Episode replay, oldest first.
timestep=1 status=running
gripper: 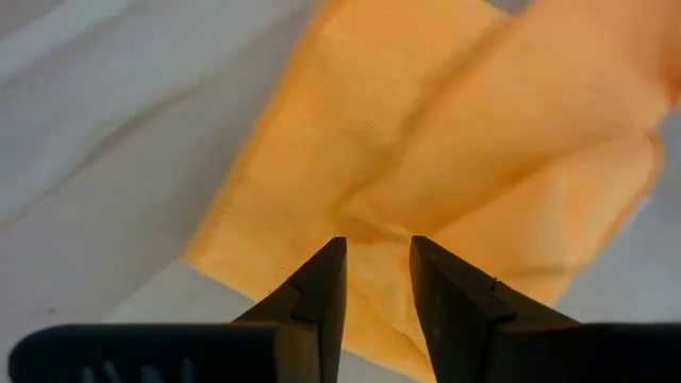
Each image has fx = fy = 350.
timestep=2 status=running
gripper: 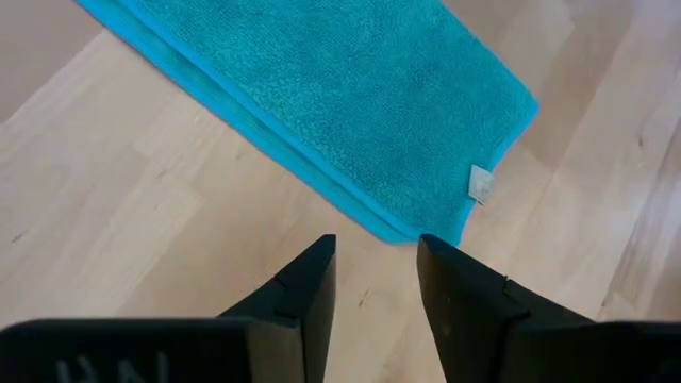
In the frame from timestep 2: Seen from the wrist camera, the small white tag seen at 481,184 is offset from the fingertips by 9 centimetres right.
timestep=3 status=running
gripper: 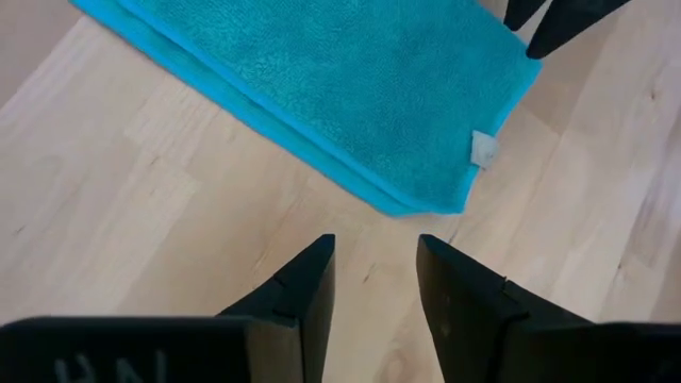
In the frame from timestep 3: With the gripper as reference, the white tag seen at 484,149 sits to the right.
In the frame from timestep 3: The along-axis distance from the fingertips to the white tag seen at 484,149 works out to 13 centimetres.
